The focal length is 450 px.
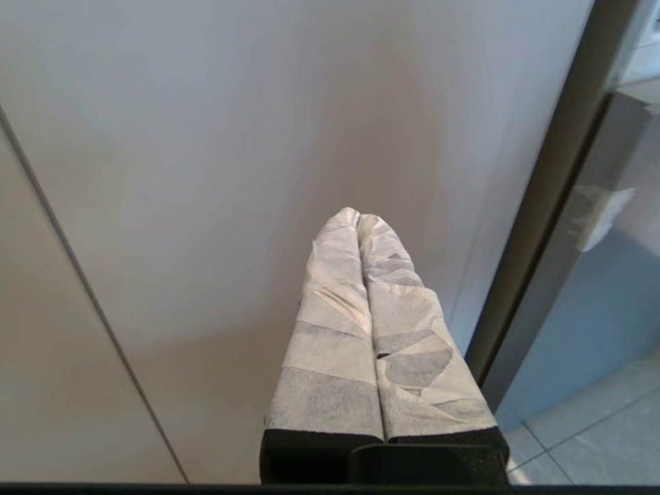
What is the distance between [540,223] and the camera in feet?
2.103

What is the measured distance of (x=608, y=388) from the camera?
1123mm

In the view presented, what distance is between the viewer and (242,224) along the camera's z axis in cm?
42.0

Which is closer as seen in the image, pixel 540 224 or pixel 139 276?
pixel 139 276

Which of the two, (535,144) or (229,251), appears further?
(535,144)

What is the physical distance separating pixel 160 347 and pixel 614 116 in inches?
21.97

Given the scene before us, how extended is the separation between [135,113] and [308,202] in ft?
0.582

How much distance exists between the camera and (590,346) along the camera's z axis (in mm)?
878

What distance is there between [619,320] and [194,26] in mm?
890

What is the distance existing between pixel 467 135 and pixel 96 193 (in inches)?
14.36

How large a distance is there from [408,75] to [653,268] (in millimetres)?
612

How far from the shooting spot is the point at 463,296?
705mm

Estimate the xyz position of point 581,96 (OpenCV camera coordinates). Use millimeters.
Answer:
(289, -173, 527)

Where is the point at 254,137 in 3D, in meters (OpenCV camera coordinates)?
(-0.063, -0.090, 0.370)

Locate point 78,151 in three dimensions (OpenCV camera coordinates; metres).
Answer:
(-0.179, -0.068, 0.314)

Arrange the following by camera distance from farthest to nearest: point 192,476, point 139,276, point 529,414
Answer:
point 529,414 > point 192,476 > point 139,276

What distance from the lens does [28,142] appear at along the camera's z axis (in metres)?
0.297

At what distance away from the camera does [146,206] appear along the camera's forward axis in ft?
1.198

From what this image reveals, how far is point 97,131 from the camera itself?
31.2cm

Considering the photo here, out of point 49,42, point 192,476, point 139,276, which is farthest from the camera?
point 192,476

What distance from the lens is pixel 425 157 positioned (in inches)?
18.73

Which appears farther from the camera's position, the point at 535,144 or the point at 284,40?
the point at 535,144

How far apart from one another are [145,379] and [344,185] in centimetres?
30.7
